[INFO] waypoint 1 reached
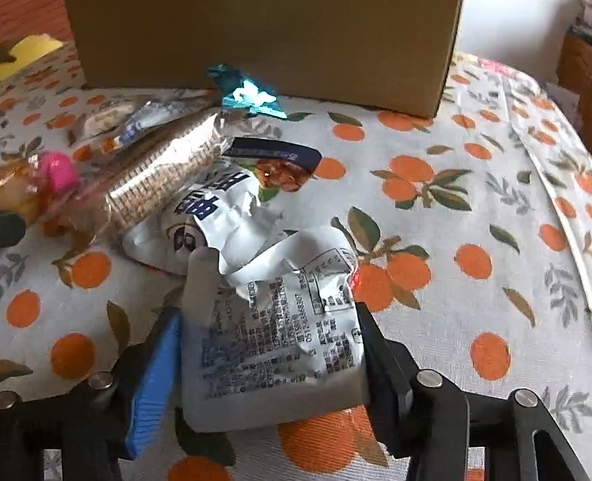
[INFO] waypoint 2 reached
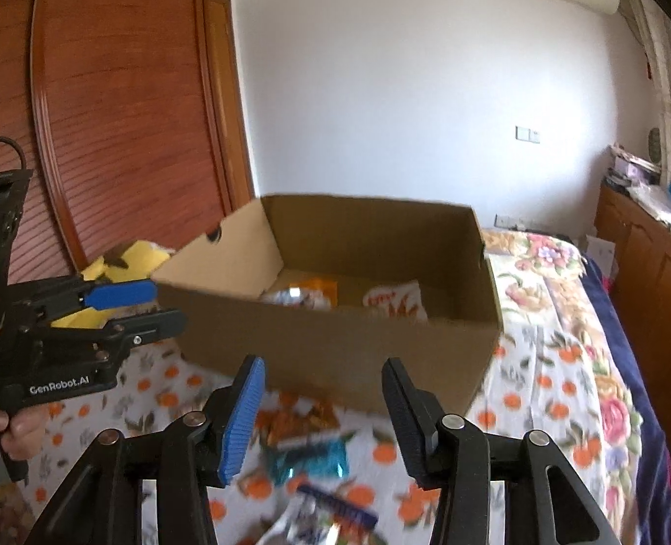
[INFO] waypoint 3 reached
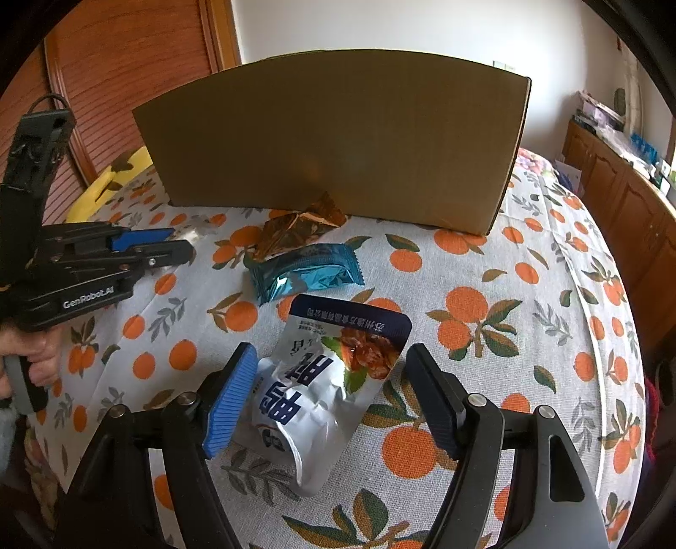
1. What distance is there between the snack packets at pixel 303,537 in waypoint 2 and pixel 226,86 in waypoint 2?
roughly 224.7 cm
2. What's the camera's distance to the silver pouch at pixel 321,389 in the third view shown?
About 9.7 cm from the camera.
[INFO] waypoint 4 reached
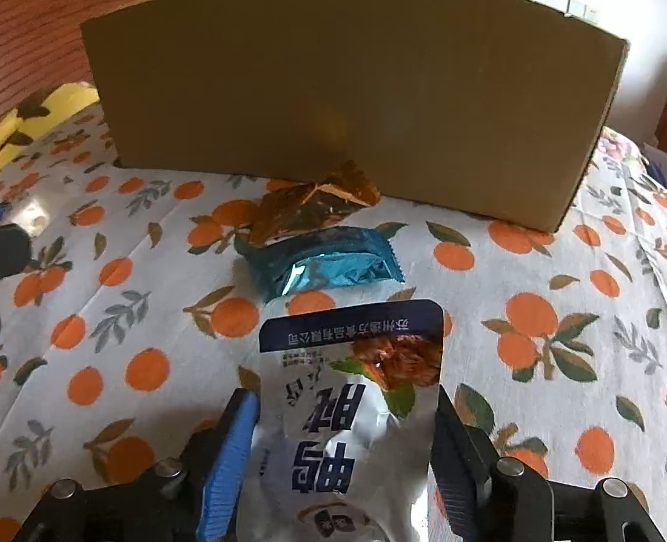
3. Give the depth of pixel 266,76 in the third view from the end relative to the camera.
Roughly 175.5 cm from the viewpoint.
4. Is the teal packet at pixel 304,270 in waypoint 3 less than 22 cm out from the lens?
yes
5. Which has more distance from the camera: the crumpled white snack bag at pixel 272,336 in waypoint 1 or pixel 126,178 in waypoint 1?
It's pixel 126,178 in waypoint 1.
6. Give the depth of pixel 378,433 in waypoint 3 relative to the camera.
The depth is 9.9 cm.
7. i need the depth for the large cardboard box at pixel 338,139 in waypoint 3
The large cardboard box at pixel 338,139 in waypoint 3 sits about 14.5 cm away.
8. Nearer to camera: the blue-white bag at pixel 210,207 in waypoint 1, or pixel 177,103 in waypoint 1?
The blue-white bag at pixel 210,207 in waypoint 1 is closest.
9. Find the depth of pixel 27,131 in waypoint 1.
21.6 cm, roughly.
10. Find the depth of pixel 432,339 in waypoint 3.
Its depth is about 12.6 cm.
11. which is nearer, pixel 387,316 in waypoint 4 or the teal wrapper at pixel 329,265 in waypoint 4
Pixel 387,316 in waypoint 4 is closer.
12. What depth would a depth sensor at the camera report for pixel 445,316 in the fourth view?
It's 15.4 cm away.
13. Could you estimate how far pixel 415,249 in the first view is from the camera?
15.3 cm or so.
